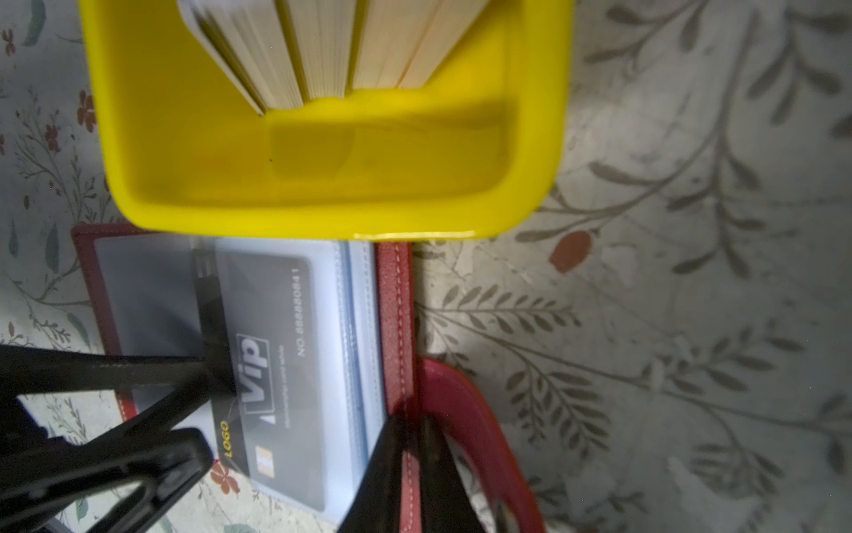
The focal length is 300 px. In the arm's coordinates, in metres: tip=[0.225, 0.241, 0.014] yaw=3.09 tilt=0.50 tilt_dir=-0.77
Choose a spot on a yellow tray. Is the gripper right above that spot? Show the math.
Yellow tray: at (205, 169)
Going straight down, the gripper lands at: (408, 431)
Offset right in the image ≈ -0.050 m
Offset up in the image ≈ 0.075 m
Image right, in the arm's axes = (cos(yaw), sin(yaw)) = (cos(3.09), sin(3.09)) = (-0.999, 0.052)
Image up, in the arm's axes = (-sin(yaw), cos(yaw)) = (-0.052, -0.999)
Move = offset right × image right + offset up × image up = -0.050 × (-0.999, 0.052) + 0.075 × (-0.052, -0.999) = (0.046, -0.078) m
New position = tip + move = (0.225, 0.241) + (0.046, -0.078) = (0.271, 0.163) m
Length of the move = √(0.046² + (-0.078)²) = 0.091 m
Lined up (within 0.02 m)? 0.091 ≥ 0.02, so no
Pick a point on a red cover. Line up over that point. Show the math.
Red cover: at (424, 385)
Going straight down, the gripper lands at: (408, 431)
Offset right in the image ≈ 0.005 m
Offset up in the image ≈ 0.015 m
Image right, in the arm's axes = (cos(yaw), sin(yaw)) = (cos(3.09), sin(3.09)) = (-0.999, 0.052)
Image up, in the arm's axes = (-sin(yaw), cos(yaw)) = (-0.052, -0.999)
Move = offset right × image right + offset up × image up = 0.005 × (-0.999, 0.052) + 0.015 × (-0.052, -0.999) = (-0.006, -0.015) m
New position = tip + move = (0.225, 0.241) + (-0.006, -0.015) = (0.219, 0.226) m
Length of the move = √((-0.006)² + (-0.015)²) = 0.016 m
Lined up already (within 0.02 m)? 0.016 < 0.02, so yes
